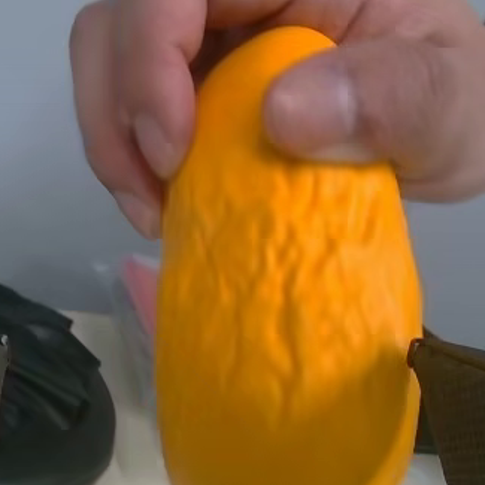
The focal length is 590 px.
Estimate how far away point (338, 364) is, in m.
0.096
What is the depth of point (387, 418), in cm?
9.9
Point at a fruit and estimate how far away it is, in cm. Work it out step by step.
Position in the image: (290, 296)
Edge pixels: (158, 291), (420, 291)
Size in the image = 420 - 158 = 262 px
Actual size ≈ 4.9 cm
Depth = focal length × actual size / size in the image = 590 × 4.9 / 262 = 11.0 cm
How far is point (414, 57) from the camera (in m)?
0.108
